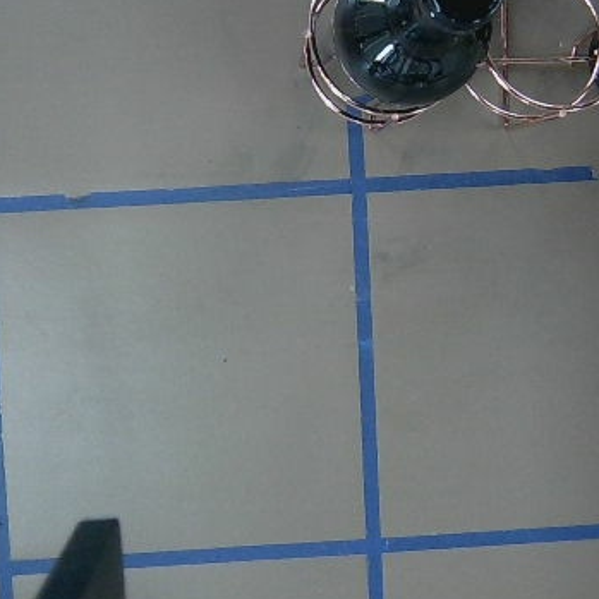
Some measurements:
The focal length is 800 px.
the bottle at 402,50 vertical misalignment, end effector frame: up by 11.7 cm
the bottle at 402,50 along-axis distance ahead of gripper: 19.3 cm
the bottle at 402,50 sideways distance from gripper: right by 3.1 cm
